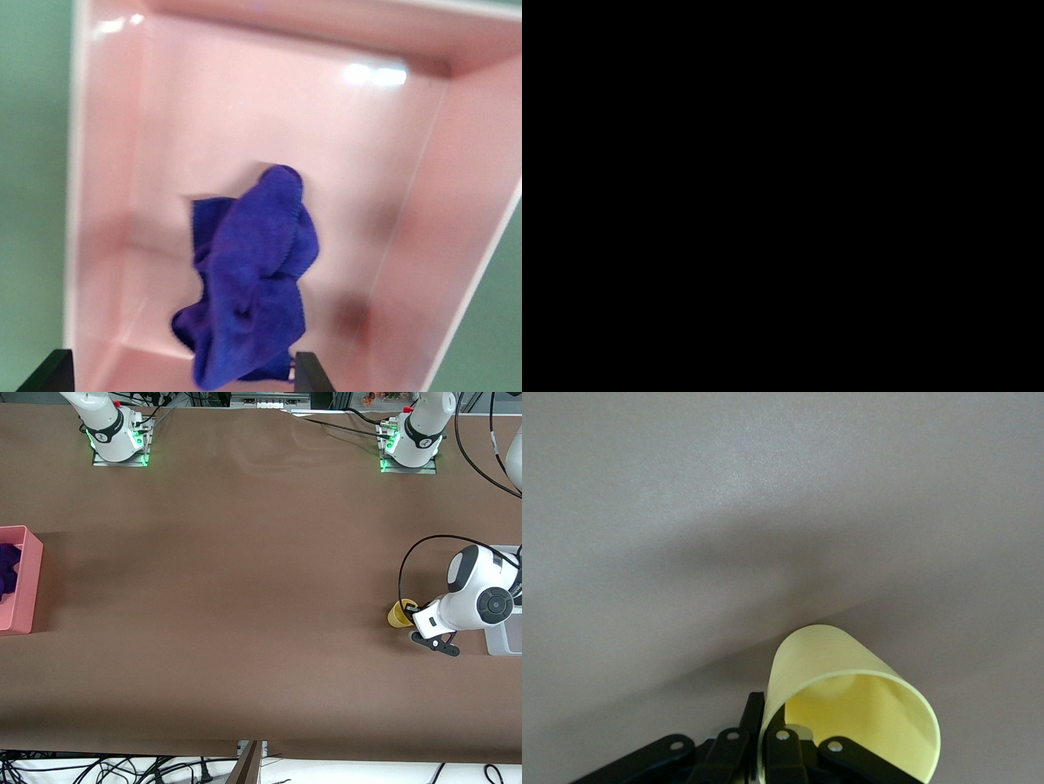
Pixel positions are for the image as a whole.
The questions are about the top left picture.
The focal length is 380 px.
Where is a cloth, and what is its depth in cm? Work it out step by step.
Pixel: (253, 275)
Edges: (227, 382), (266, 169)
Size in the image = √((266 − 227)² + (382 − 169)²) = 217 px
True size ≈ 16.6 cm
Depth = focal length × true size ÷ size in the image = 380 × 16.6 ÷ 217 = 29.1 cm
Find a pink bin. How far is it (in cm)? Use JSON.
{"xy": [446, 183], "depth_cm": 25.4}
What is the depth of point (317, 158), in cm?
29.5
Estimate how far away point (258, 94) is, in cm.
28.1
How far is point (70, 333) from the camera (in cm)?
25.3
